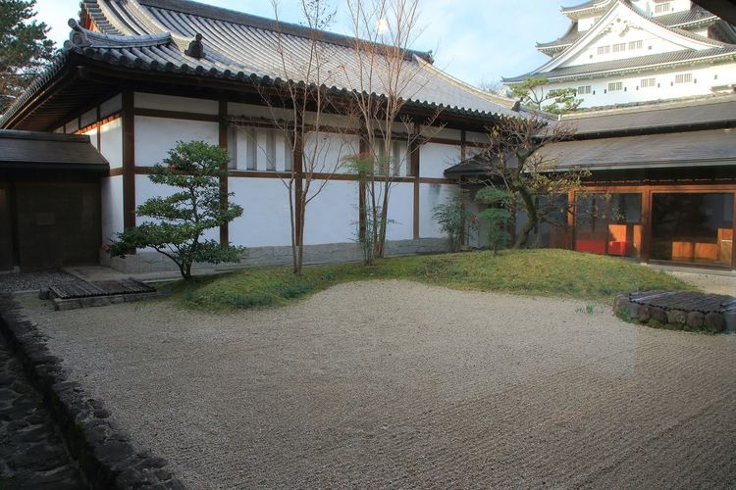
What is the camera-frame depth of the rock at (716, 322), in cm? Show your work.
Opposite edges: (704, 322), (725, 322)
Physical size parallel to the image plane: about 22.7 cm
Size in pixels = 725 - 704 = 21 px
Focal length: about 540 px
Distance from the camera = focal length * physical size / size in pixels = 540 * 22.7 / 21 = 583.7 cm
